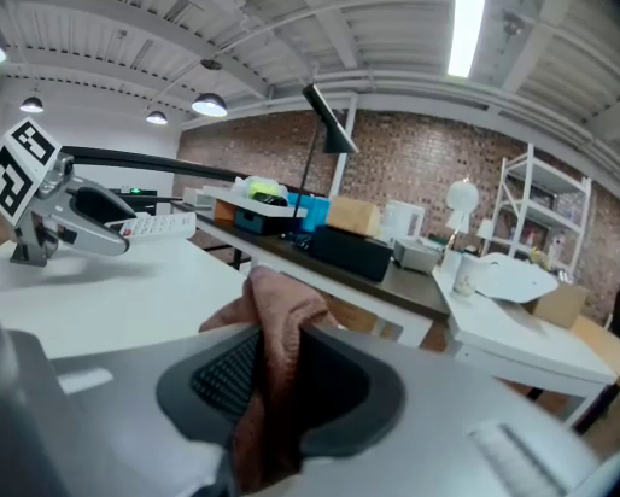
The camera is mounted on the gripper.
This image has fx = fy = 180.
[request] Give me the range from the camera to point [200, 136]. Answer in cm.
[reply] 398.5
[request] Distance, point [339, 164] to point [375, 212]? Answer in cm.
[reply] 221.4
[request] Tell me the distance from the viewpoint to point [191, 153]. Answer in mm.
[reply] 4270
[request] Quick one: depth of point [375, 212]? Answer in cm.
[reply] 48.2
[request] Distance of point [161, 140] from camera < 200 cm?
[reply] no
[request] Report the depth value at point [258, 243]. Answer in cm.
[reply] 51.6
